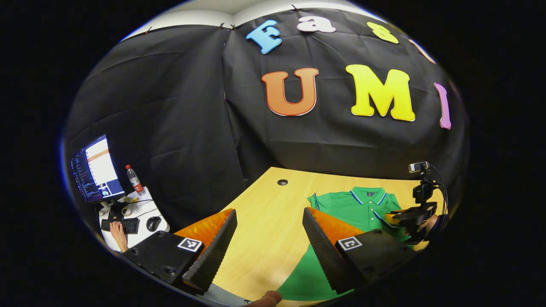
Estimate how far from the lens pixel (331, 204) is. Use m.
~0.45 metres
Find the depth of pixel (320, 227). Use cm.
~10 centimetres
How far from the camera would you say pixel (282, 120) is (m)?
~0.70 metres
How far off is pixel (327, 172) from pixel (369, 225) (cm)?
~40 centimetres
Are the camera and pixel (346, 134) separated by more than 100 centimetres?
No
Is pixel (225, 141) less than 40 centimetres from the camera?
No
